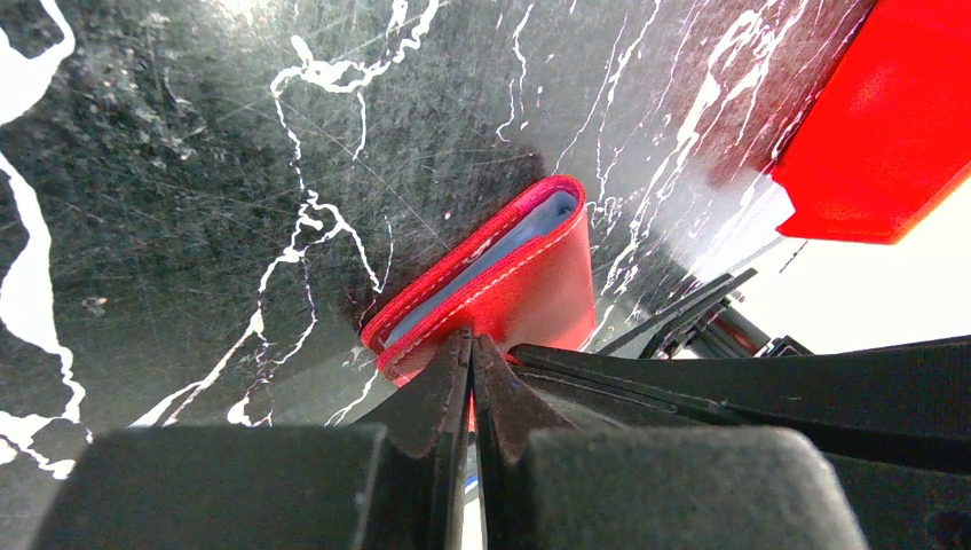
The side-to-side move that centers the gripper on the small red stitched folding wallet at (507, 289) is 1.1 cm right.
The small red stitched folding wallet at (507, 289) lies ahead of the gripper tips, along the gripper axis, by 0.7 cm.
